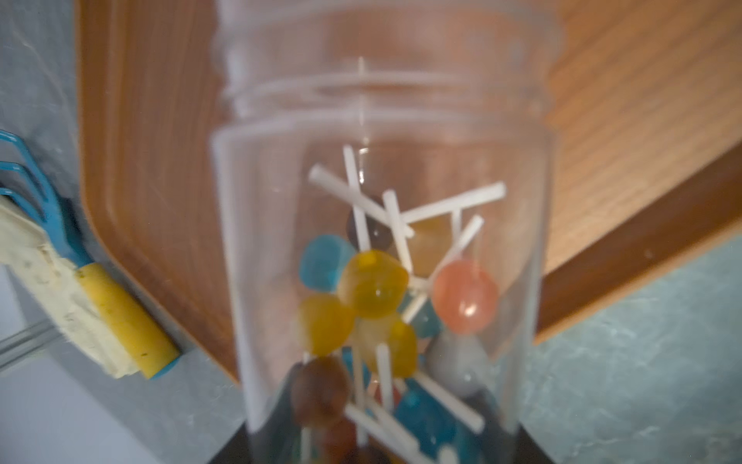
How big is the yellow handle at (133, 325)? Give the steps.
Actual size: about 10.8 cm
Edge pixels: (88, 264), (164, 367)
Size in the image = sqrt((164 - 88)^2 + (367 - 264)^2) = 128 px
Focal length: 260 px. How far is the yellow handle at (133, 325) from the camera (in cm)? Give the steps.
Depth = focal length * actual size / size in the image = 260 * 10.8 / 128 = 21.9 cm
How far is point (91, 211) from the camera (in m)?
0.183
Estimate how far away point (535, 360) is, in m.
0.107
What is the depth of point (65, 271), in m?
0.236
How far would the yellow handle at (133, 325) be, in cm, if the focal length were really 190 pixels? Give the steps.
Depth = focal length * actual size / size in the image = 190 * 10.8 / 128 = 16.0 cm
